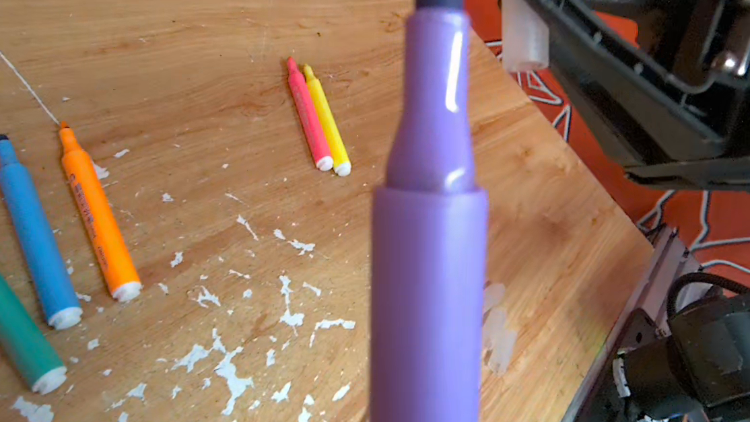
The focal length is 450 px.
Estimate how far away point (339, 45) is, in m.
0.507
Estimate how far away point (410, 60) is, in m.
0.054
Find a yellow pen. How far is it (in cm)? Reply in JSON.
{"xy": [314, 83], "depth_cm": 43.5}
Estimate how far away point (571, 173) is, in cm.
62.0
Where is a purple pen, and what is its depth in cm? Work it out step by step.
Location: (430, 201)
Edge pixels: (371, 283), (483, 286)
Apparent span = √((483 − 371)² + (286 − 283)²) = 112 px
Actual span ≈ 1.3 cm
Depth = focal length × actual span ÷ apparent span = 450 × 1.3 ÷ 112 = 5.2 cm
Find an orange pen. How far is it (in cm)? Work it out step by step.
Location: (80, 170)
Edge pixels: (59, 125), (130, 300)
Apparent span = √((130 − 59)² + (300 − 125)²) = 189 px
Actual span ≈ 12.2 cm
Depth = focal length × actual span ÷ apparent span = 450 × 12.2 ÷ 189 = 29.0 cm
